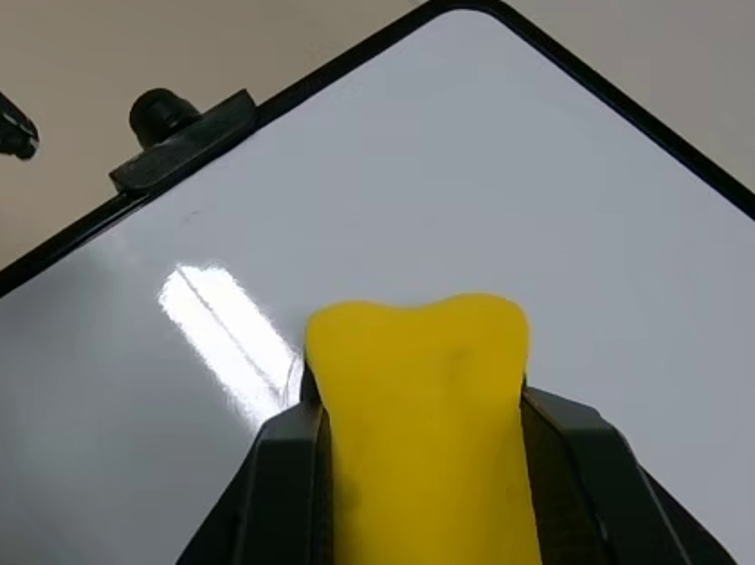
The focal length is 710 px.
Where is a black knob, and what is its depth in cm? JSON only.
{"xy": [159, 114], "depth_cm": 13.8}
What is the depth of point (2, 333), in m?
0.125
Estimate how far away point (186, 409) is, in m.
0.122
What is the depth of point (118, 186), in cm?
13.8
